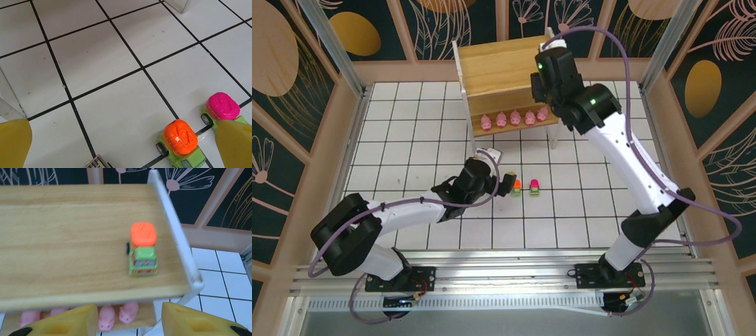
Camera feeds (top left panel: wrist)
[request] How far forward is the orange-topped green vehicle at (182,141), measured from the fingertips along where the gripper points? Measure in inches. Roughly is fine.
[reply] 2 inches more.
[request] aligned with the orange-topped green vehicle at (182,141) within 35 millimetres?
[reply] Nope
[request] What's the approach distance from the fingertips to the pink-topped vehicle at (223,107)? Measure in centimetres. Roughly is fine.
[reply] Something like 8 centimetres.
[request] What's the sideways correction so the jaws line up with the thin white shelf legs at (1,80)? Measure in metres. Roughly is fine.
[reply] Estimate: 0.15 metres to the left.
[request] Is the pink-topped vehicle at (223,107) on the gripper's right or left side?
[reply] It's right for the pink-topped vehicle at (223,107).
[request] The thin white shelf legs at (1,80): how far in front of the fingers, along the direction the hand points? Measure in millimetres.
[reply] Estimated 126 millimetres.
